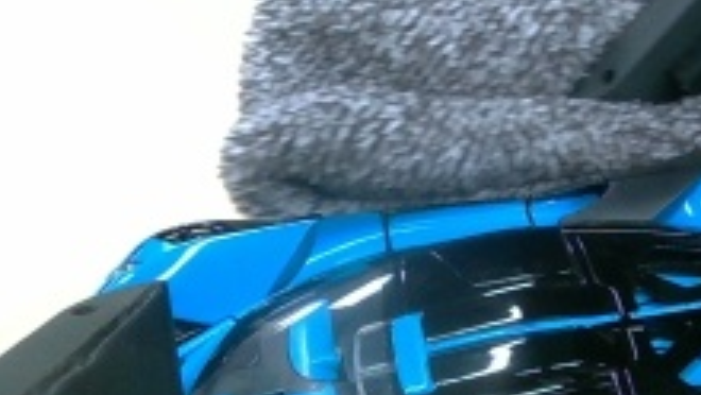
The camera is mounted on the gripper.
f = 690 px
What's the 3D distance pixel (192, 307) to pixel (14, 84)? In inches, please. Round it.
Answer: 4
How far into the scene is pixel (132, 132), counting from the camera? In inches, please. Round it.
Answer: 6
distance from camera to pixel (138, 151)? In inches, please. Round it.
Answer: 6
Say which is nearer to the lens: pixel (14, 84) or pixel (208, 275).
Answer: pixel (208, 275)
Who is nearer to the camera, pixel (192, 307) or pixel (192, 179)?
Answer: pixel (192, 307)
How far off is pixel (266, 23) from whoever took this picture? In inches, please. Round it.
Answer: 5
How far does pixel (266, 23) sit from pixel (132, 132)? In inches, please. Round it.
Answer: 2
